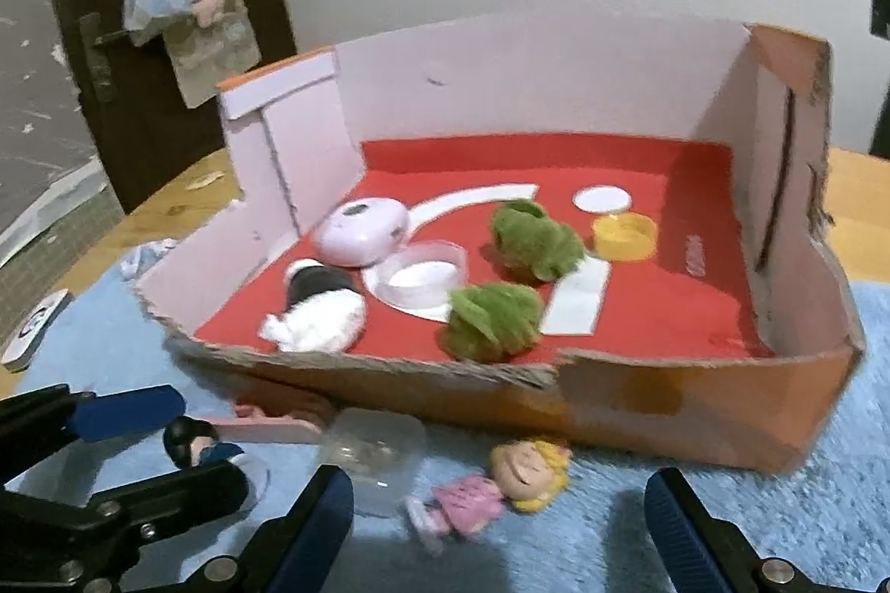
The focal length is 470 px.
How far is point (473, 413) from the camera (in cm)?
13.5
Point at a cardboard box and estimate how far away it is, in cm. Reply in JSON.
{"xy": [565, 73], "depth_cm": 24.5}
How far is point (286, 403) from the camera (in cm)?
16.3
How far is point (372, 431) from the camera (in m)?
0.152
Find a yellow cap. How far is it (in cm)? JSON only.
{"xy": [623, 237], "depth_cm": 21.0}
